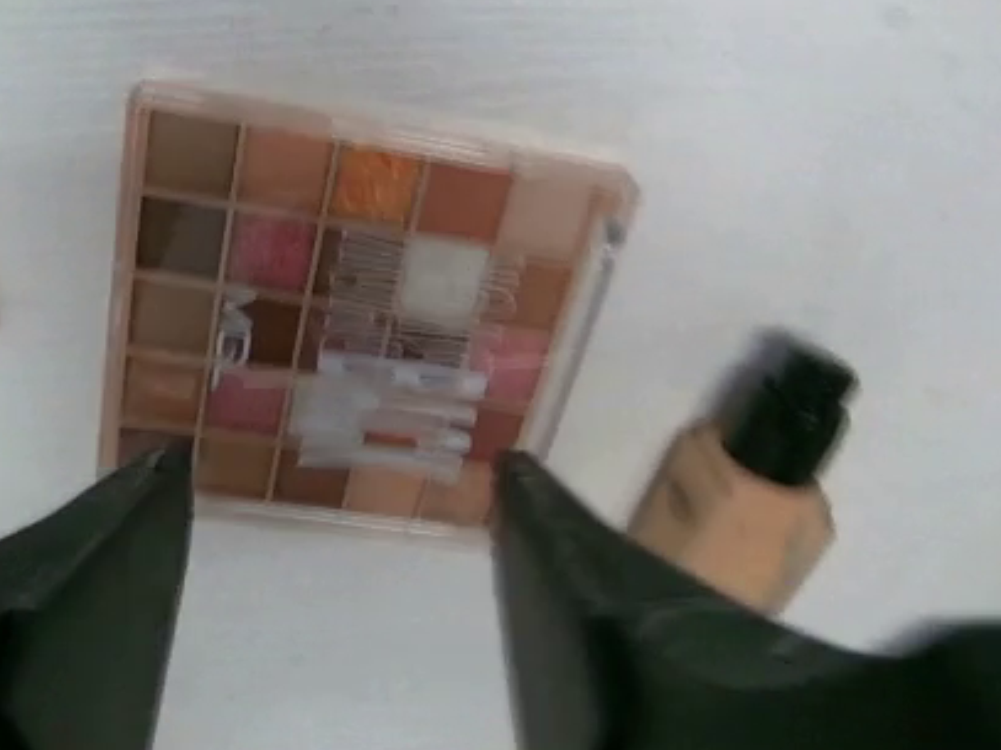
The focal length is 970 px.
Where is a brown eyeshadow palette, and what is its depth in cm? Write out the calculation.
Pixel: (355, 306)
Edges: (116, 280), (576, 360)
Size in pixels = sqrt((576 - 116)^2 + (360 - 280)^2) = 467 px
True size ≈ 10.6 cm
Distance from the camera = focal length * true size / size in pixels = 970 * 10.6 / 467 = 22.0 cm
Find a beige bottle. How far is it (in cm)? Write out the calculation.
Pixel: (731, 507)
Edges: (694, 426), (827, 505)
Size in pixels = sqrt((827 - 694)^2 + (505 - 426)^2) = 155 px
True size ≈ 3.5 cm
Distance from the camera = focal length * true size / size in pixels = 970 * 3.5 / 155 = 21.9 cm
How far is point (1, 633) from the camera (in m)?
0.078
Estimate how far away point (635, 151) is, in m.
0.206
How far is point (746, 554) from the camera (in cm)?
22.6
